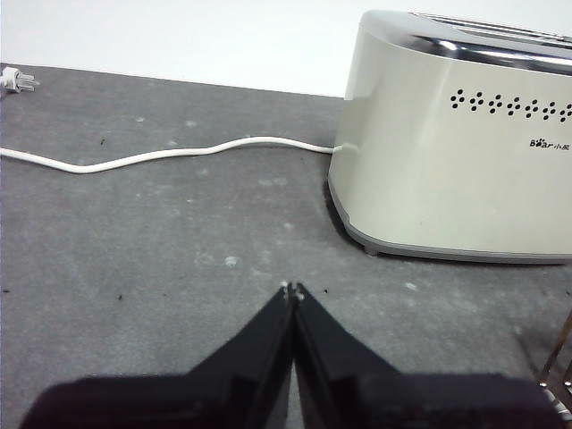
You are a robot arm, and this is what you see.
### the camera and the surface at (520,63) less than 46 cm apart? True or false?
true

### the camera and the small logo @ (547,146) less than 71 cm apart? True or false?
true

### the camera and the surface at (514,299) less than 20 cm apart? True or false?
false

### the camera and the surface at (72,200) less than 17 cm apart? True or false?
false

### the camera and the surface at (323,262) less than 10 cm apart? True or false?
false

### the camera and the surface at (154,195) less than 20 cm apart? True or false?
false

